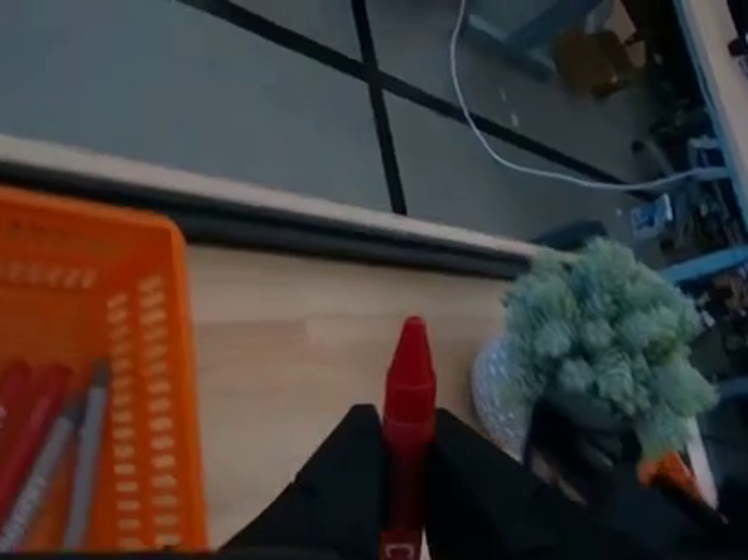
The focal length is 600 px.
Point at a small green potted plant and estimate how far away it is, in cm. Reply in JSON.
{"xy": [588, 352], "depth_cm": 34.8}
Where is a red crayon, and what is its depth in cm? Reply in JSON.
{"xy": [408, 420], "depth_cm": 8.9}
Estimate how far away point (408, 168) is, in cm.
196.4
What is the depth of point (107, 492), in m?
0.24
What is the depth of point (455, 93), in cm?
232.0
